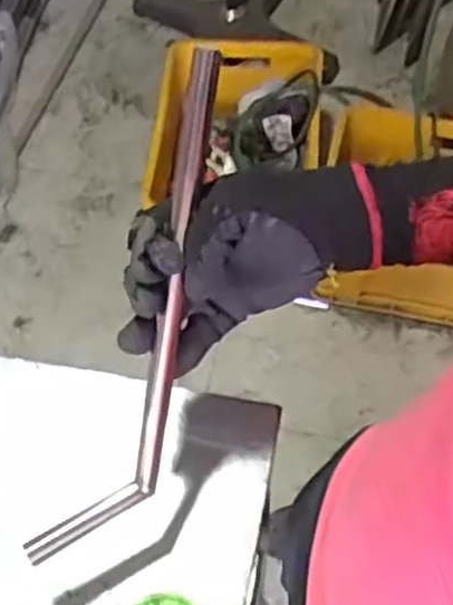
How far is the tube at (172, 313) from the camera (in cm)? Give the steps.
Edges: (214, 47), (36, 567)
Actual span ≈ 37.7 cm
Apparent span = √((214 − 36)² + (567 − 47)²) = 550 px
Focal length ≈ 750 px
Distance = focal length × actual span / apparent span = 750 × 37.7 / 550 = 51.4 cm
